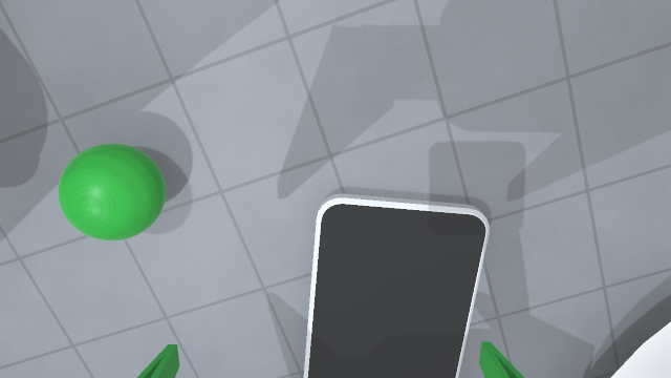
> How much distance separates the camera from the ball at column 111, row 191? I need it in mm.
about 151 mm
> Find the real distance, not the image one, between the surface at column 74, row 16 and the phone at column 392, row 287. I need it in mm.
about 160 mm
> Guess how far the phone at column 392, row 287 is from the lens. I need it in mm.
about 190 mm
